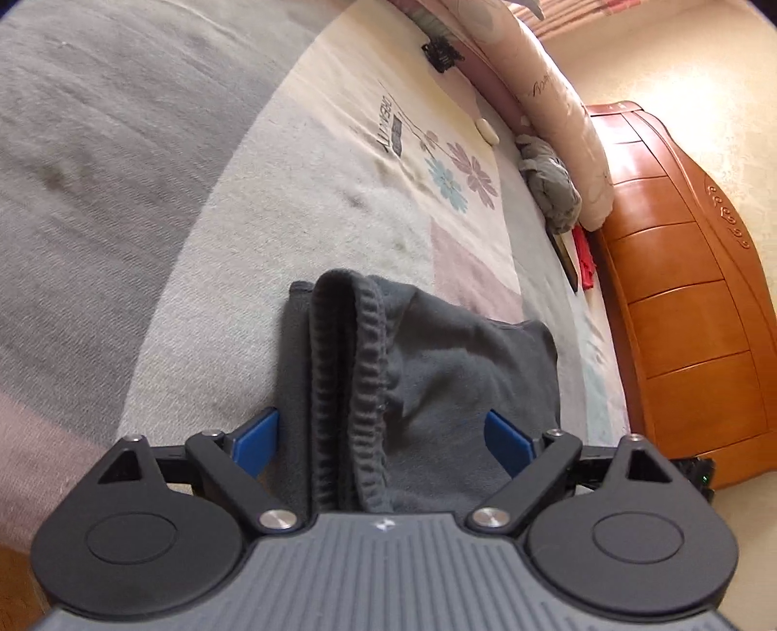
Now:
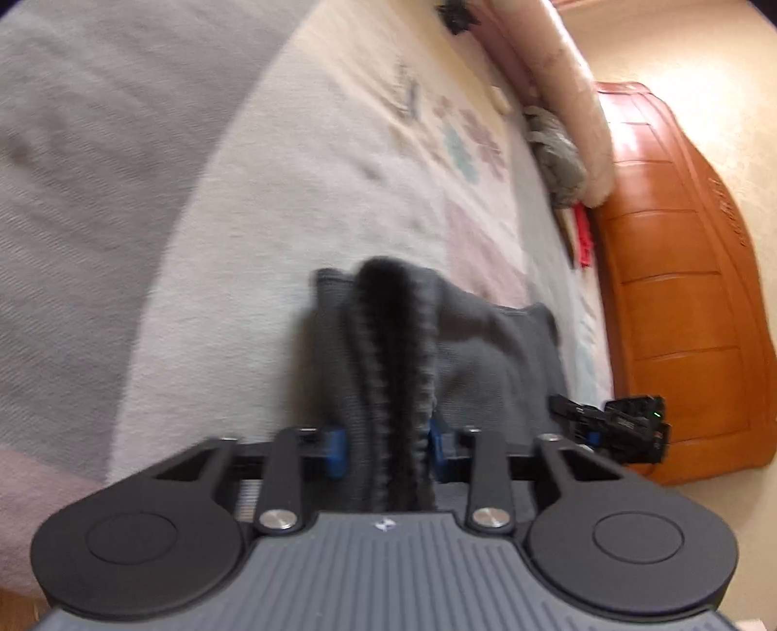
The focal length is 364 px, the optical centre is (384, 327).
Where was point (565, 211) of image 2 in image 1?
[563, 236]
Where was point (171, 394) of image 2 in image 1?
[175, 378]
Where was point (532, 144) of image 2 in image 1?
[525, 172]
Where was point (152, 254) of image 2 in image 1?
[163, 264]
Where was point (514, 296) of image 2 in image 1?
[508, 313]
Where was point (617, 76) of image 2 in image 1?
[609, 97]
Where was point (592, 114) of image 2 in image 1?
[584, 138]
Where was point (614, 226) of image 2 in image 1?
[617, 248]
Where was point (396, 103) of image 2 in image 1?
[380, 139]
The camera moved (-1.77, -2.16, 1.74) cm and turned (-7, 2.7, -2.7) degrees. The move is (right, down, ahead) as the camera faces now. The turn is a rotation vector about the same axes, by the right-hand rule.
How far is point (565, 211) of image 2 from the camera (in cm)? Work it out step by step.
Same point in image 1: (563, 236)
Lens distortion: too large to triangulate
Estimated depth ≈ 78.1 cm
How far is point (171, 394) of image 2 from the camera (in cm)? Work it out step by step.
Same point in image 1: (175, 378)
Lens distortion: too large to triangulate
Estimated depth ≈ 10.4 cm
